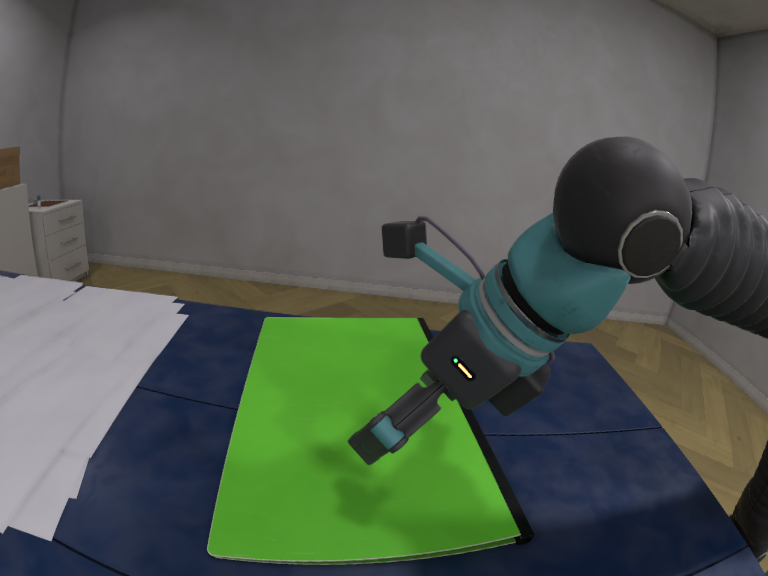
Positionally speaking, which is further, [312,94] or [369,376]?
[312,94]

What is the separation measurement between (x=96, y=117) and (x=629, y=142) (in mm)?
3370

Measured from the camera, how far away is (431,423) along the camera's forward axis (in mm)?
348

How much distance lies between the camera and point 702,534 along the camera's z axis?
204 millimetres

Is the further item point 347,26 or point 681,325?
point 681,325

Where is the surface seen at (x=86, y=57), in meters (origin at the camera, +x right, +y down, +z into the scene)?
(-2.415, -1.871, 1.929)

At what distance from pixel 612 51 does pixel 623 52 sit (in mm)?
104

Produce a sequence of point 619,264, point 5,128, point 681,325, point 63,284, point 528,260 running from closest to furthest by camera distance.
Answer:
point 619,264, point 528,260, point 63,284, point 5,128, point 681,325

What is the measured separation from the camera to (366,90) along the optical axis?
2.15m

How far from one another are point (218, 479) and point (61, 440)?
0.551 feet

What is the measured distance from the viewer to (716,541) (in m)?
0.19

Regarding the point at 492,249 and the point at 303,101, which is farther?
the point at 492,249

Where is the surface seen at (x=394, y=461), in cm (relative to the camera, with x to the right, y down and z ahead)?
(0.9, 15.0, 29.8)

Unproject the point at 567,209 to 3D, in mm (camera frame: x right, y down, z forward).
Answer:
(89, -38, 164)

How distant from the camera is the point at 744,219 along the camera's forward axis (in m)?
0.13

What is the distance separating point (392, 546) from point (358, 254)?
2.37 m

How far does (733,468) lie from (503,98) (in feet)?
8.30

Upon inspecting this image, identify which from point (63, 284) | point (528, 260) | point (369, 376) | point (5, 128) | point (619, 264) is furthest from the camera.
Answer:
point (5, 128)

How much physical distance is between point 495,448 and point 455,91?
2.32 metres

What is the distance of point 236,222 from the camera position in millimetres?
2464

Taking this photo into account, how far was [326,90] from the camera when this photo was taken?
7.040 feet

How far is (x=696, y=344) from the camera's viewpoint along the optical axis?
2.29 m

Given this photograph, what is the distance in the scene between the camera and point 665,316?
8.891ft
